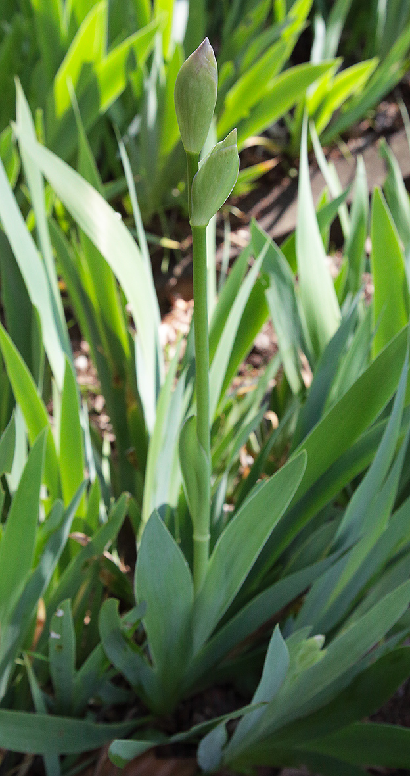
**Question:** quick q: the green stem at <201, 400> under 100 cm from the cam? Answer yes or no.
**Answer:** yes

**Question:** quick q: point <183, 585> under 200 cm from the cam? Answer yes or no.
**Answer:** yes

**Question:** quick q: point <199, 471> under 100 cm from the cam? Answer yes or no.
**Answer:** yes

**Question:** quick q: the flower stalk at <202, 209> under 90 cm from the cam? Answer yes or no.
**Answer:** yes

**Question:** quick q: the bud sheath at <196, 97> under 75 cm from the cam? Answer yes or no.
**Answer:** yes

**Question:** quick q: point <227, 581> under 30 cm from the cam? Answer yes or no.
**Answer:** no

